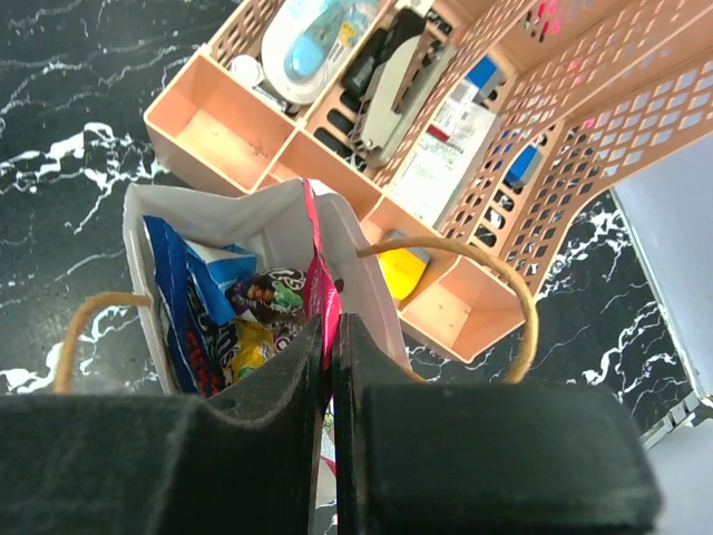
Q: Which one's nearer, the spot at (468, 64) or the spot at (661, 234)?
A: the spot at (468, 64)
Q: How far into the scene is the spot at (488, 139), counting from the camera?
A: 44.5 cm
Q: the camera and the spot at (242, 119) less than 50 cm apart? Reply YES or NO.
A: YES
